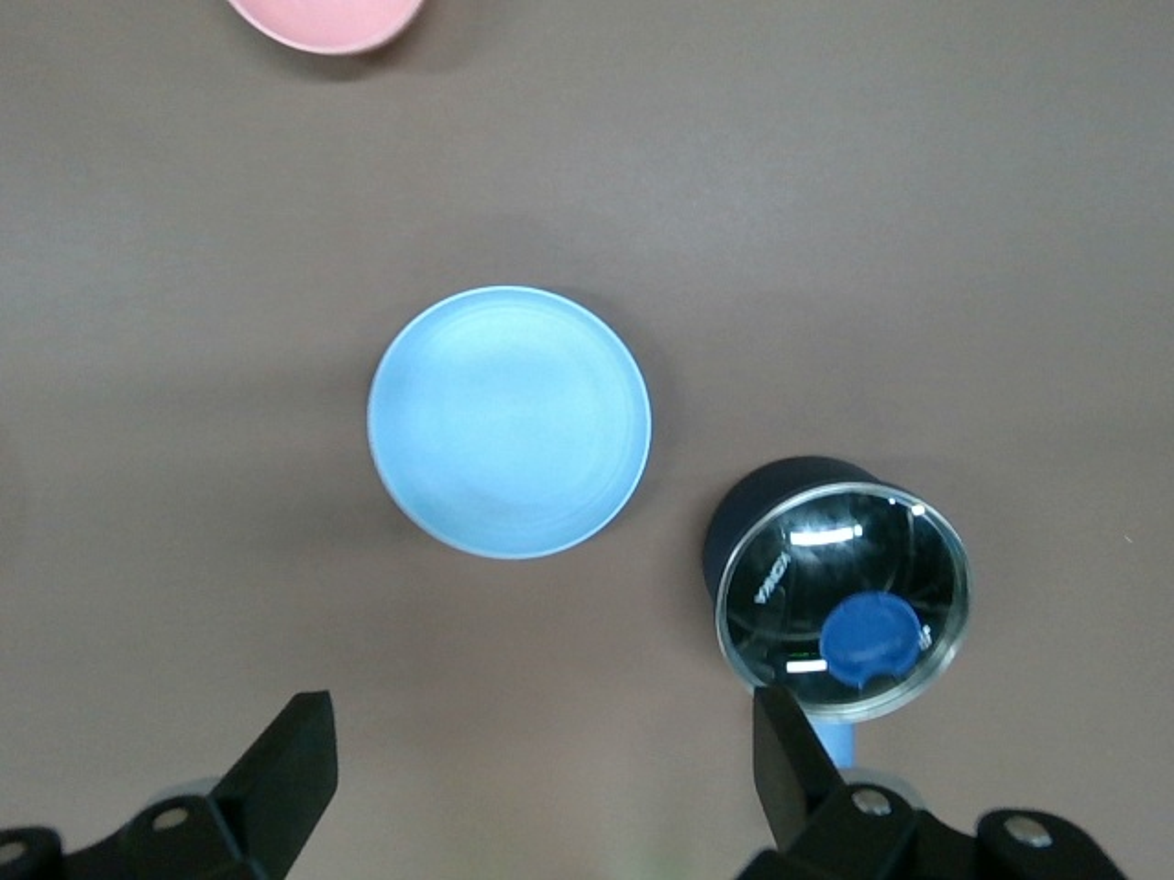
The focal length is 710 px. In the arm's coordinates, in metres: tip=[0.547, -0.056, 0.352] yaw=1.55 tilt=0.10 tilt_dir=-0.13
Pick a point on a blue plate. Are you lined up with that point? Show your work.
Blue plate: at (510, 413)
Going straight down, the gripper lands at: (577, 416)
Error right in the picture ≈ -0.048 m
Error up in the picture ≈ 0.003 m
Picture right, in the arm's axes = (cos(yaw), sin(yaw)) = (cos(1.55), sin(1.55)) = (0.021, 1.000)
Picture up, in the arm's axes = (-sin(yaw), cos(yaw)) = (-1.000, 0.021)
Move = error right · picture right + error up · picture up = -0.048 · (0.021, 1.000) + 0.003 · (-1.000, 0.021) = (-0.004, -0.048) m
Target = tip + move = (0.547, -0.056) + (-0.004, -0.048) = (0.543, -0.104) m
Length of the move = √((-0.004)² + (-0.048)²) = 0.048 m
Lined up (within 0.02 m)? 0.048 ≥ 0.02, so no
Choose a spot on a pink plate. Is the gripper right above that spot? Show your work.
Pink plate: at (373, 28)
Going straight down, the gripper lands at: (577, 416)
Error right in the picture ≈ -0.124 m
Error up in the picture ≈ 0.254 m
Picture right, in the arm's axes = (cos(yaw), sin(yaw)) = (cos(1.55), sin(1.55)) = (0.021, 1.000)
Picture up, in the arm's axes = (-sin(yaw), cos(yaw)) = (-1.000, 0.021)
Move = error right · picture right + error up · picture up = -0.124 · (0.021, 1.000) + 0.254 · (-1.000, 0.021) = (-0.257, -0.119) m
Target = tip + move = (0.547, -0.056) + (-0.257, -0.119) = (0.290, -0.175) m
Length of the move = √((-0.257)² + (-0.119)²) = 0.283 m
Lined up (within 0.02 m)? 0.283 ≥ 0.02, so no
